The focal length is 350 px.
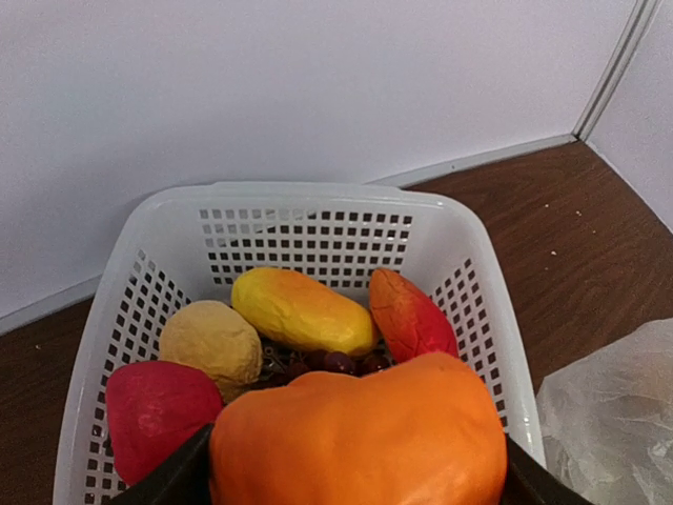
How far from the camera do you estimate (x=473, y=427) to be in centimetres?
6.4

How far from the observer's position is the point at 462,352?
0.773 feet

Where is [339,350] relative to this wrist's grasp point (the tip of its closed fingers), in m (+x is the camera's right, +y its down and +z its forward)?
(-0.006, 0.007, 0.145)

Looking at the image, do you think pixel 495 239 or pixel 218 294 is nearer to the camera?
pixel 218 294

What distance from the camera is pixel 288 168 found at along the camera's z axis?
0.36m

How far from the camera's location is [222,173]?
319mm

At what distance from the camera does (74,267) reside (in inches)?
11.70

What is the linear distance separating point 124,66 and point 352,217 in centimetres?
21.0

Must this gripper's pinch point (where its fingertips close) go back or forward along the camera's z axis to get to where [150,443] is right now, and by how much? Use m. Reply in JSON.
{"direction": "forward", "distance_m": 0.042}

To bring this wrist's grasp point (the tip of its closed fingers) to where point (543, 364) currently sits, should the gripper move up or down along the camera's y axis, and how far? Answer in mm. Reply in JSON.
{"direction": "down", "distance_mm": 46}

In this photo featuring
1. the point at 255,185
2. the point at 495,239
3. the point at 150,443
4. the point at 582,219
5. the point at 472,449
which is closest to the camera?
the point at 472,449

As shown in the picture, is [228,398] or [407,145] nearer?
[228,398]

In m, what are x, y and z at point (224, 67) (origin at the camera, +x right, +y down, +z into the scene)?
(-0.096, -0.154, 0.240)

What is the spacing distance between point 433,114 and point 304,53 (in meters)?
0.19

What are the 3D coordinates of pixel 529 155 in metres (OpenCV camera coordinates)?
(0.297, -0.174, 0.502)

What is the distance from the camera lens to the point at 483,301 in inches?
8.78

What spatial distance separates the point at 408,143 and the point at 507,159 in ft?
0.62

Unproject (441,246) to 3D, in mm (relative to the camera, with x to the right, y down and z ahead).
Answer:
(75, -13, 271)

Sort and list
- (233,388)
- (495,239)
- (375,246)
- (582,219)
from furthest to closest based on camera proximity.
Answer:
(582,219), (495,239), (375,246), (233,388)

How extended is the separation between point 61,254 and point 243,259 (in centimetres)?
20.2

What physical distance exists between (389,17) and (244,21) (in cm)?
13.2

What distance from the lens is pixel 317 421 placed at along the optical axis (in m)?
0.06

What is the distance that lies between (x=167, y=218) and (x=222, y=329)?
9.7 centimetres

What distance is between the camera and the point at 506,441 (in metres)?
0.08

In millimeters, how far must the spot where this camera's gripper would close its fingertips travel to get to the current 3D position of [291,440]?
38

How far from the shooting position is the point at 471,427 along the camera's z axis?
0.210ft

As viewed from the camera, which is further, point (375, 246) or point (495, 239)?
point (495, 239)
